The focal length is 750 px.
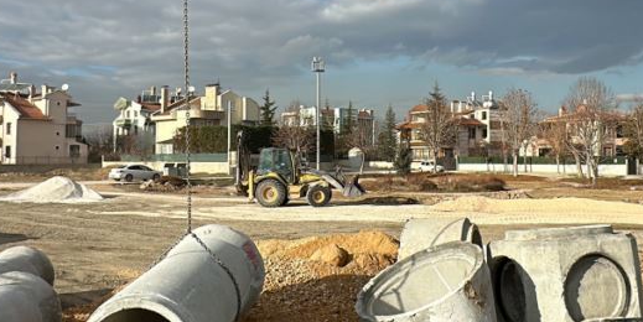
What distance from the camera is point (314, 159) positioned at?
2482 inches

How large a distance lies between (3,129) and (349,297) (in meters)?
76.6

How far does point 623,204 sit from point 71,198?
909 inches

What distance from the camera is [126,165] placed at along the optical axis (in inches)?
2344

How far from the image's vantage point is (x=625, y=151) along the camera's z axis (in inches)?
2404

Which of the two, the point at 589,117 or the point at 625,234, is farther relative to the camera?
the point at 589,117

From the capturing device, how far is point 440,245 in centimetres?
795

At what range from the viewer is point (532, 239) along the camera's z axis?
7.52 m

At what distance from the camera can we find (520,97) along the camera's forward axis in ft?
189

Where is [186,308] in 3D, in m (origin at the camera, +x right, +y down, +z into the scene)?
(-0.91, 1.01, 5.29)

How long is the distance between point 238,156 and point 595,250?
39.5 metres

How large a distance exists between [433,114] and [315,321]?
53027 millimetres

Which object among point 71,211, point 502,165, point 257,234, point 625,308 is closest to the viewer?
point 625,308

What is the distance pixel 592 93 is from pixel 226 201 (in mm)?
37175

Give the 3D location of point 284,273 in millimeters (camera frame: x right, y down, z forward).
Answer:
(-489, 1561, 10705)

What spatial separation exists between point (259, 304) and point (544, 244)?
3612 millimetres

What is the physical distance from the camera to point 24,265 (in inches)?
385

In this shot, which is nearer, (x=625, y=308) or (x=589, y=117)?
(x=625, y=308)

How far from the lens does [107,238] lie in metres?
19.3

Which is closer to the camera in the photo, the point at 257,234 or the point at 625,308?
the point at 625,308

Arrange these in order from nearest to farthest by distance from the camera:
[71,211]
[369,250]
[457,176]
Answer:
[369,250] < [71,211] < [457,176]

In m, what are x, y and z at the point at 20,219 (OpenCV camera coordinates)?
(-9.36, 1.81, 24.54)

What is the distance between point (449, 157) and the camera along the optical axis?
63017mm
